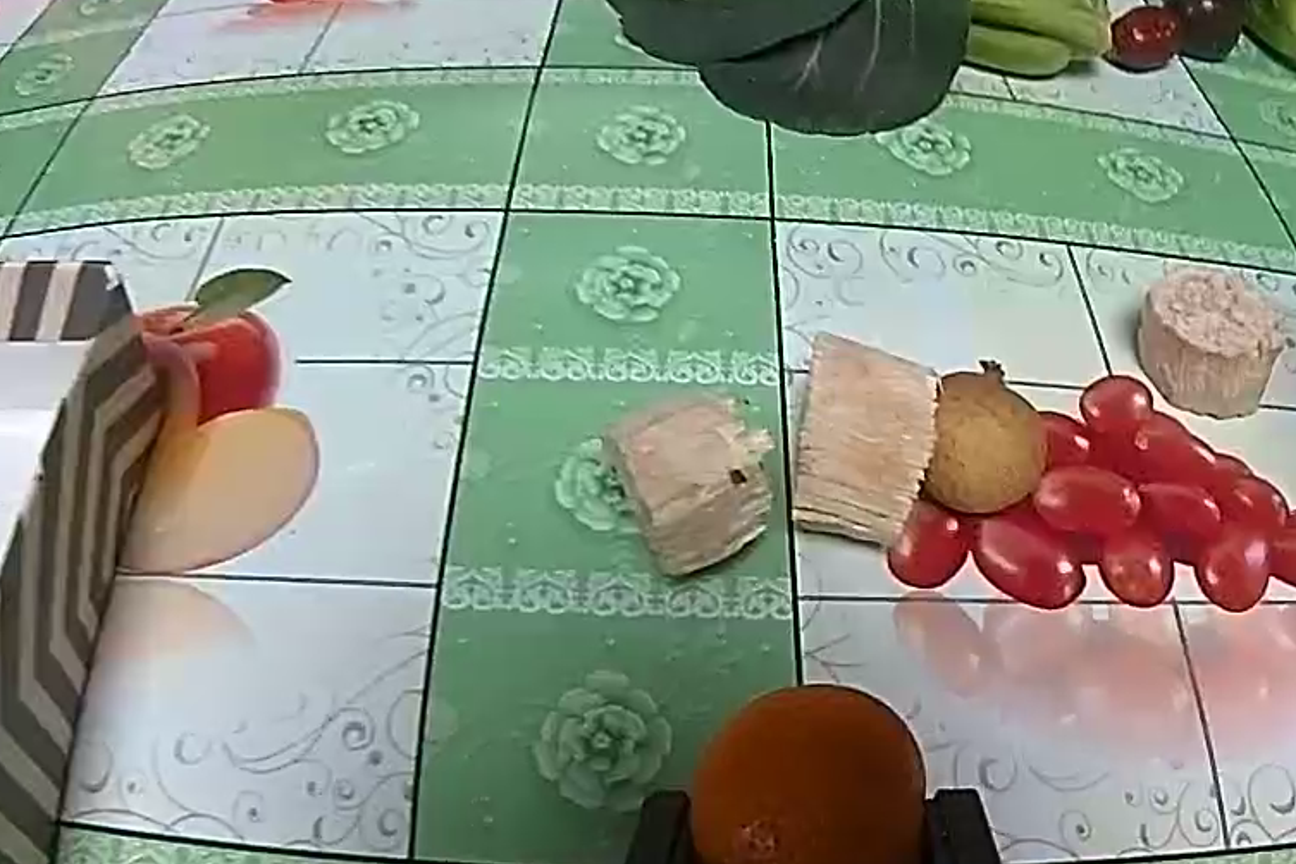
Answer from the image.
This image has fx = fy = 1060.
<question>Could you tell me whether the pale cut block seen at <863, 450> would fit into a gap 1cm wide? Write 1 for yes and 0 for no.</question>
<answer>0</answer>
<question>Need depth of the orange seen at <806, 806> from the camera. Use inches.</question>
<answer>Somewhere near 4.1in.</answer>
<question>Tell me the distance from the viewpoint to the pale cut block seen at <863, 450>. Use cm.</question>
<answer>Close to 16.2cm.</answer>
